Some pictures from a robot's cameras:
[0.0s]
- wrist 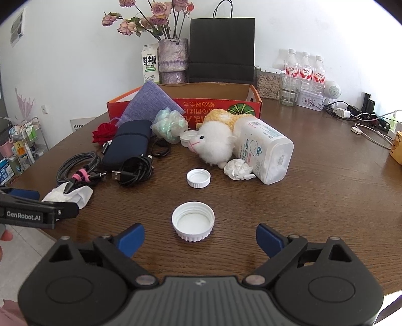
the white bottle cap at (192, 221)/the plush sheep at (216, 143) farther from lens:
The plush sheep.
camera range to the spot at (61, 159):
31.5 cm.
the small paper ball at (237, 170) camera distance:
24.0 cm.
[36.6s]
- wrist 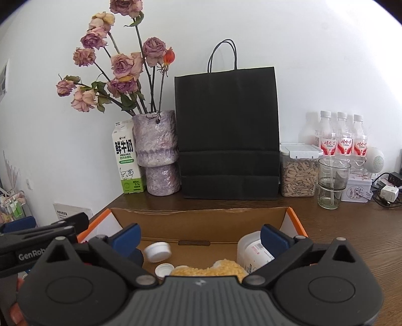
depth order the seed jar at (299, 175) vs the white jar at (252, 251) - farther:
The seed jar.
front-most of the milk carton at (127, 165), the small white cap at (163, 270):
The small white cap.
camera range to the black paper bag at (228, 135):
44.0 cm.
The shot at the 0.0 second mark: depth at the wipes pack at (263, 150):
21.3 cm.
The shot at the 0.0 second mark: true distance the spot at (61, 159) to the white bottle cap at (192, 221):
33.0 cm.
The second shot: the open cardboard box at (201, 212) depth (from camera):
30.5 cm.
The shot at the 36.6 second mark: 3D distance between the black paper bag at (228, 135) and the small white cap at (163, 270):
33.0 cm.
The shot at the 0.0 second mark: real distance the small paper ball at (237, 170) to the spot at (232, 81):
55.3 cm.
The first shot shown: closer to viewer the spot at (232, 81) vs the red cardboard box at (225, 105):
The red cardboard box at (225, 105).
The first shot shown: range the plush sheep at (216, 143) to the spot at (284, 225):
13.7 cm.
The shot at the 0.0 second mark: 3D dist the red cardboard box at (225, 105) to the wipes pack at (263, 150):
15.5 cm.
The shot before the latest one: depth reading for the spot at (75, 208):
17.5 cm.
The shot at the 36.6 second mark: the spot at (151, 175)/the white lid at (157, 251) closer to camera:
The white lid at (157, 251).
